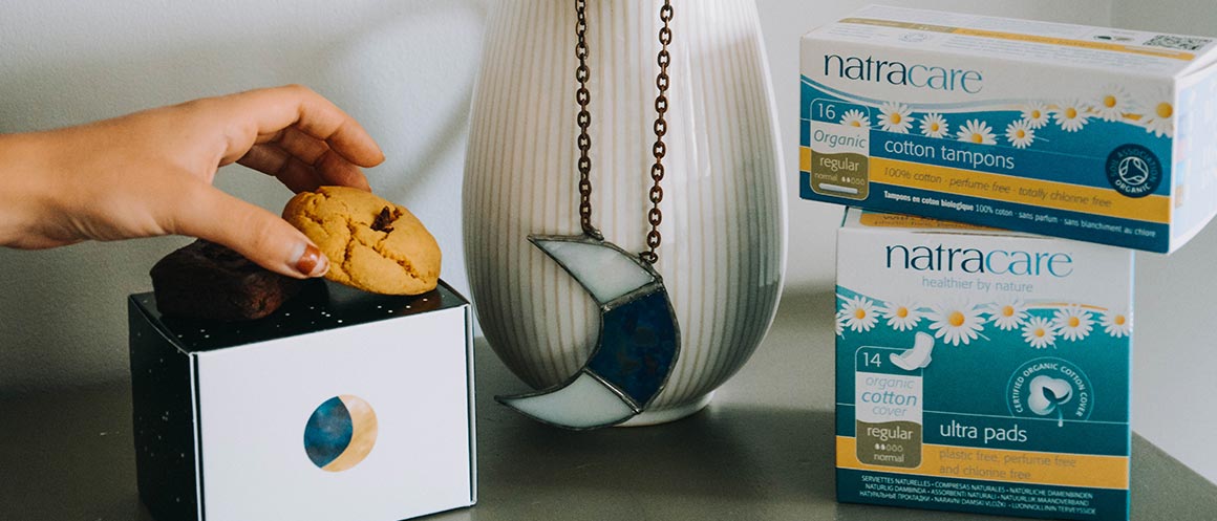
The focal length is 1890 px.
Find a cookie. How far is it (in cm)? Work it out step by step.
Position in the image: (367, 240)
Endpoints: (292, 198), (439, 279)
Size in pixels = √((439 − 292)² + (279 − 198)²) = 168 px
Actual size ≈ 5.9 cm
Depth = focal length × actual size / size in pixels = 1890 × 5.9 / 168 = 66.4 cm
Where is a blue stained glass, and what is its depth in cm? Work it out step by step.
Position in the image: (637, 346)
Endpoints: (625, 393), (653, 292)
Size in pixels = √((653 − 625)² + (393 − 292)²) = 105 px
Actual size ≈ 3.8 cm
Depth = focal length × actual size / size in pixels = 1890 × 3.8 / 105 = 68.4 cm
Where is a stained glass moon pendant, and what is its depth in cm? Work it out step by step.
Position in the image: (617, 342)
Endpoints: (598, 428), (622, 250)
Size in pixels = √((622 − 598)² + (428 − 250)²) = 180 px
Actual size ≈ 6.6 cm
Depth = focal length × actual size / size in pixels = 1890 × 6.6 / 180 = 69.3 cm
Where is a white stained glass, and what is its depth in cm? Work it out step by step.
Position in the image: (576, 405)
Endpoints: (503, 400), (633, 410)
Size in pixels = √((633 − 503)² + (410 − 400)²) = 130 px
Actual size ≈ 4.9 cm
Depth = focal length × actual size / size in pixels = 1890 × 4.9 / 130 = 71.2 cm
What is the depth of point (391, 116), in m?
0.826
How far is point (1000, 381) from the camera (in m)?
0.645
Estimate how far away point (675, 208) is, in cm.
68.2
